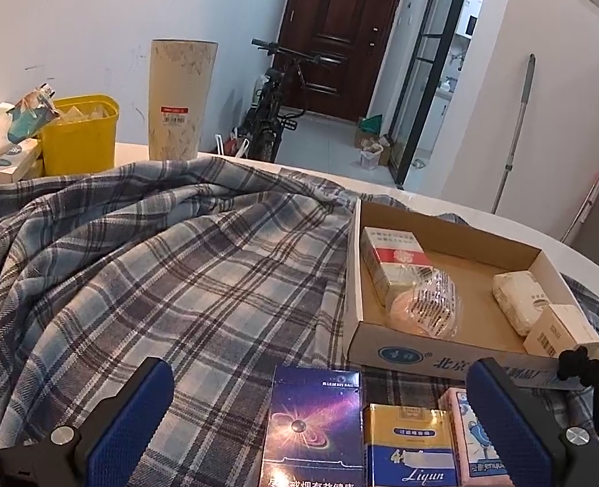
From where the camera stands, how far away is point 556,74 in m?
1.168

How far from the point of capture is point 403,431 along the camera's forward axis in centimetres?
16.9

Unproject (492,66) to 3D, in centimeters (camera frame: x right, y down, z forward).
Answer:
(81.5, -77.9, 121.7)

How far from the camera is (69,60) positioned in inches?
23.93

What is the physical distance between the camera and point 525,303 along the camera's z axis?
0.284 metres

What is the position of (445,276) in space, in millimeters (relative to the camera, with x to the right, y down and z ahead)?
(106, 24, 239)

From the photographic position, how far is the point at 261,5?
2291mm

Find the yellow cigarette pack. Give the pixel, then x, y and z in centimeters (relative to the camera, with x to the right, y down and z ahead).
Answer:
(413, 479), at (5.7, 12.0, 14.4)

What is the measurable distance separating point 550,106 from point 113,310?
180.3 centimetres

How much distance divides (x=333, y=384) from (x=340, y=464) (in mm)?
50

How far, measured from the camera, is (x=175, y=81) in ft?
1.176

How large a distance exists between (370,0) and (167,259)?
162.14 inches

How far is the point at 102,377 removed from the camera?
180mm

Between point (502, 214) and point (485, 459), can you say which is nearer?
point (485, 459)

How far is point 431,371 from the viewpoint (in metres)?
0.225

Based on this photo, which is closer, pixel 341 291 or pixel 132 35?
pixel 341 291

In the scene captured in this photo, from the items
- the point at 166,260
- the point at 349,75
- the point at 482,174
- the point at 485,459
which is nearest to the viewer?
the point at 485,459

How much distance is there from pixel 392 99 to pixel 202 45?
3140 mm
